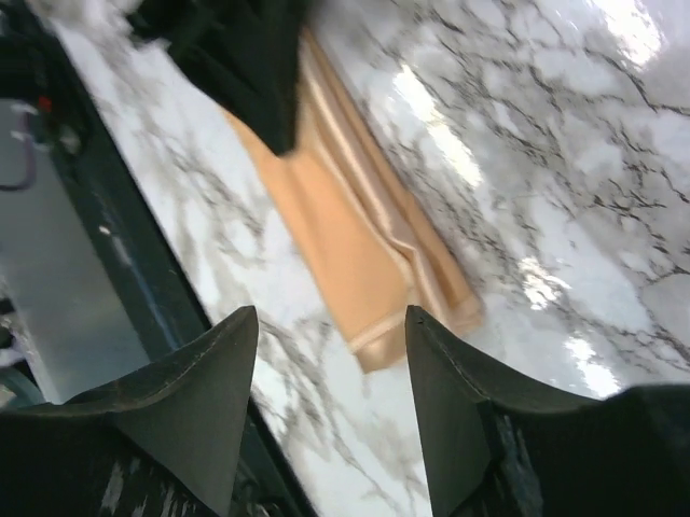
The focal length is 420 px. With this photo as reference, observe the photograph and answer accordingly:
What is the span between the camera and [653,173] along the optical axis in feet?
0.554

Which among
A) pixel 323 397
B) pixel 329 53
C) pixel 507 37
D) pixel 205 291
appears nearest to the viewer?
pixel 507 37

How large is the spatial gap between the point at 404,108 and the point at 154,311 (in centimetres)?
34.4

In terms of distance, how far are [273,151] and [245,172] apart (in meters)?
0.055

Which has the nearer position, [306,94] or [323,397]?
[306,94]

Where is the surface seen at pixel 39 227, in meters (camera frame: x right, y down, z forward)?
(-0.428, -0.046, 0.580)

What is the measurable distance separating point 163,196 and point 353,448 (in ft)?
0.889

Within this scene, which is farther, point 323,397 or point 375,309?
point 323,397

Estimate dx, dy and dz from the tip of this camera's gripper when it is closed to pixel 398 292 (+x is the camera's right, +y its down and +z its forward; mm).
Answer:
(34, -2, 83)

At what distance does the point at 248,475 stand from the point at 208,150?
30.9cm

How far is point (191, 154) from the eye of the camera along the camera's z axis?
344 millimetres

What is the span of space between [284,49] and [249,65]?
2.1cm

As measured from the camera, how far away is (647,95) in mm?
164

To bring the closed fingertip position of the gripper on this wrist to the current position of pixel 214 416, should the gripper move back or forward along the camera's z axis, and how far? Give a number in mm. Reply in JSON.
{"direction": "back", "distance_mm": 50}

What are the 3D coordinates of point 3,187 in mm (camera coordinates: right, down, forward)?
(-507, -107, 616)

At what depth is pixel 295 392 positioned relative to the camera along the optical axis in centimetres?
33.9

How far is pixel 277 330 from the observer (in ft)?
1.092

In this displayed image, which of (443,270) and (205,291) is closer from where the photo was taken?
(443,270)

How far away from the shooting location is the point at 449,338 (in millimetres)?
109

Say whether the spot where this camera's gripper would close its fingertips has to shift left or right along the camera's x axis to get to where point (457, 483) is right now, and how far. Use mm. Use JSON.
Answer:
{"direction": "right", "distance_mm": 27}

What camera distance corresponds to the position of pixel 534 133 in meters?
0.191

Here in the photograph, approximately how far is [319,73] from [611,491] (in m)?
0.238

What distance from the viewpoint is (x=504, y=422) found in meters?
0.057

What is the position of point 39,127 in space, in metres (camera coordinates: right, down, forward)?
(-0.368, -0.159, 0.498)

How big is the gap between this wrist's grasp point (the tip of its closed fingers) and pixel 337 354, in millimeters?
158

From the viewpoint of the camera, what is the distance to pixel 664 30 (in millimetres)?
157

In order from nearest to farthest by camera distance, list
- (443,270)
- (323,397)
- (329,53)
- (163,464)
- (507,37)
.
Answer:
(163,464) < (507,37) < (443,270) < (329,53) < (323,397)
